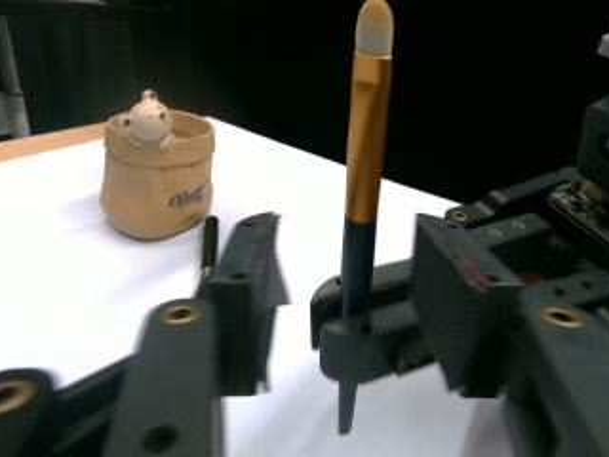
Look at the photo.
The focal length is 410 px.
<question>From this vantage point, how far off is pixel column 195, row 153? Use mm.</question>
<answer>298 mm.</answer>
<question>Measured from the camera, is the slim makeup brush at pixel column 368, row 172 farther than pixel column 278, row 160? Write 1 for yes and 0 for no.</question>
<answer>0</answer>
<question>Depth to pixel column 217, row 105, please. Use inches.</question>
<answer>The camera is 51 in from pixel column 217, row 105.</answer>
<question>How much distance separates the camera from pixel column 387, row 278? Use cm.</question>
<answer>The camera is 13 cm from pixel column 387, row 278.</answer>
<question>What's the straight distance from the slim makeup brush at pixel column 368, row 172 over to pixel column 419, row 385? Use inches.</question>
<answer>Estimated: 7 in.</answer>
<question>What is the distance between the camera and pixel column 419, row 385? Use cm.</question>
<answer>Approximately 24 cm.</answer>
